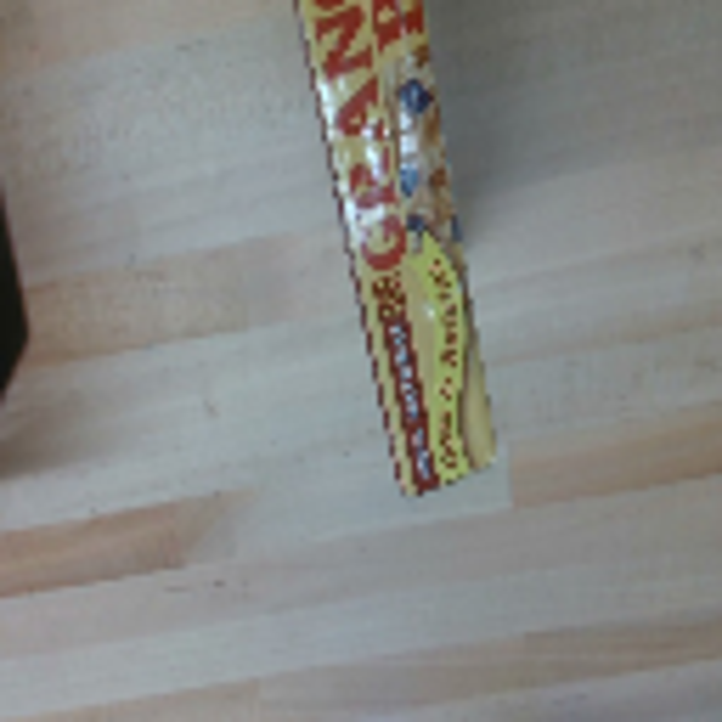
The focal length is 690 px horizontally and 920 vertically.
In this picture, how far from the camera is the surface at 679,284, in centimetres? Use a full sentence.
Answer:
Measured from the camera, the surface at 679,284 is 35.6cm away.
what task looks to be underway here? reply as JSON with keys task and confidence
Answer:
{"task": "possibly approaching or picking up a wrapped item from a wooden surface", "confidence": "low"}
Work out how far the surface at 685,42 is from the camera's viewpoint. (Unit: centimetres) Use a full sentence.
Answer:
The photo places the surface at 685,42 at a depth of 31.6cm.
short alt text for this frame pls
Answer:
Yellow snack package on a wooden surface
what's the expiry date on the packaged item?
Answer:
Can't tell, no expiry date is readable in this photo.
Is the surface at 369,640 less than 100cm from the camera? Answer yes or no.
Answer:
yes
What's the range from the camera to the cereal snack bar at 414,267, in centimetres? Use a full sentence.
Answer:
The z-distance from the camera to the cereal snack bar at 414,267 is 21.9cm.
